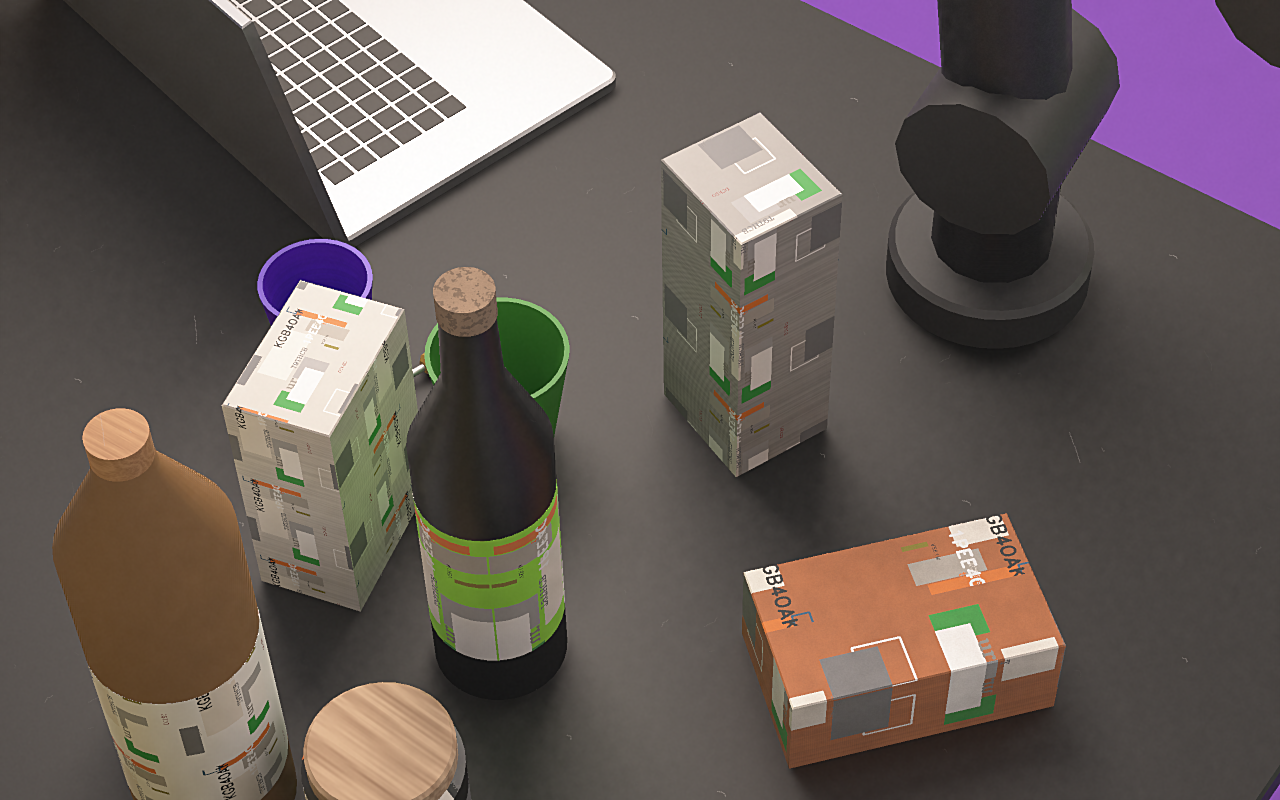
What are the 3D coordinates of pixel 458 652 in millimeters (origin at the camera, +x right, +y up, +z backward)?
(-100, -139, -1373)

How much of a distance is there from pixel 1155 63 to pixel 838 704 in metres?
1.837

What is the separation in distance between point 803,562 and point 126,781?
0.392m

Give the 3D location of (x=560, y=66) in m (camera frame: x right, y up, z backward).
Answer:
(-0.055, 0.230, -1.714)

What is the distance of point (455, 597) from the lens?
1330 millimetres

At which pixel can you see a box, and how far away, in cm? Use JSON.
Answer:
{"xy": [326, 443], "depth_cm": 132.0}

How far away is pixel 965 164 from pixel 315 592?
17.88 inches

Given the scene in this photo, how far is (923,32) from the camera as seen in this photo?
3.040 meters

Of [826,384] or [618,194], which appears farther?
[618,194]

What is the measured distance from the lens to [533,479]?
1.264 meters

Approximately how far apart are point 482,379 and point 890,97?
1.904 ft

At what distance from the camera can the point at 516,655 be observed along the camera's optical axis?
1.368 m

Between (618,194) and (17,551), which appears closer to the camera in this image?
(17,551)

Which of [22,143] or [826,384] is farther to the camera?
[22,143]

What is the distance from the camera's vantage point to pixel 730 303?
1.388m

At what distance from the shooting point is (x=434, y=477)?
4.127 feet

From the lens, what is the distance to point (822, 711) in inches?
52.35

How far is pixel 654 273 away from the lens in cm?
160.5
